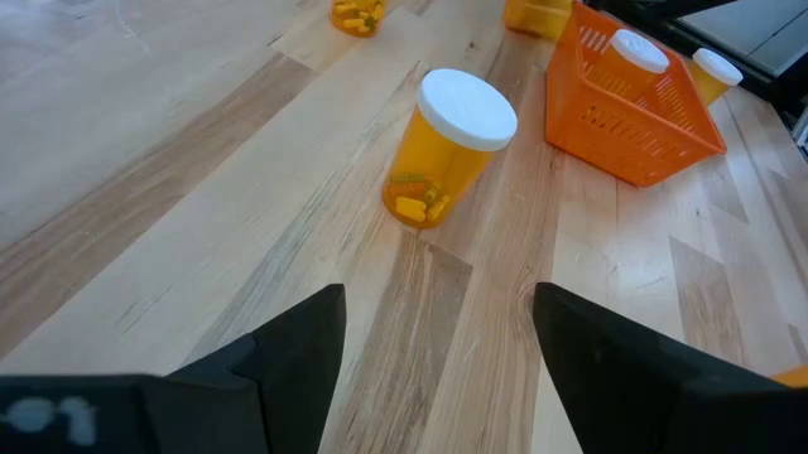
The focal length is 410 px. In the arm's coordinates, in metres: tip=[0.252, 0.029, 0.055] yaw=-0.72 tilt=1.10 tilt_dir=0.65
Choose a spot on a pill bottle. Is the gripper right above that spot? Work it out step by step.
Pill bottle: at (461, 128)
Where the gripper would land: (372, 387)
Gap right in the picture ≈ 0.010 m
Gap up in the picture ≈ 0.078 m
Picture right, in the arm's axes = (cos(yaw), sin(yaw)) = (cos(-0.72), sin(-0.72)) = (0.752, -0.659)
Picture up, in the arm's axes = (-sin(yaw), cos(yaw)) = (0.659, 0.752)
Move = gap right × picture right + gap up × picture up = 0.010 × (0.752, -0.659) + 0.078 × (0.659, 0.752) = (0.059, 0.052) m
Goal = tip + move = (0.252, 0.029) + (0.059, 0.052) = (0.311, 0.081) m
Distance to move = √(0.059² + 0.052²) = 0.079 m
Lined up (within 0.02 m)? 0.079 ≥ 0.02, so no
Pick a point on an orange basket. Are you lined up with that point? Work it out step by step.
Orange basket: at (647, 138)
Where the gripper would land: (372, 387)
Gap right in the picture ≈ 0.172 m
Gap up in the picture ≈ 0.176 m
Picture right, in the arm's axes = (cos(yaw), sin(yaw)) = (cos(-0.72), sin(-0.72)) = (0.752, -0.659)
Picture up, in the arm's axes = (-sin(yaw), cos(yaw)) = (0.659, 0.752)
Move = gap right × picture right + gap up × picture up = 0.172 × (0.752, -0.659) + 0.176 × (0.659, 0.752) = (0.245, 0.019) m
Goal = tip + move = (0.252, 0.029) + (0.245, 0.019) = (0.497, 0.048) m
Distance to move = √(0.245² + 0.019²) = 0.246 m
Lined up (within 0.02 m)? 0.246 ≥ 0.02, so no
